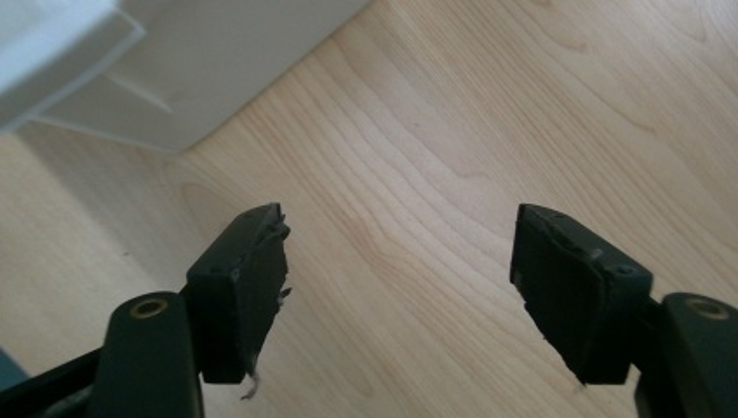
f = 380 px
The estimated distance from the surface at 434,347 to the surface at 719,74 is 23.4 centimetres.
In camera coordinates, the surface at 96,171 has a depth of 19.6 centimetres.
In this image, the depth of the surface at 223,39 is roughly 14.1 centimetres.
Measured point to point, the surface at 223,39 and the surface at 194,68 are 1.6 centimetres apart.
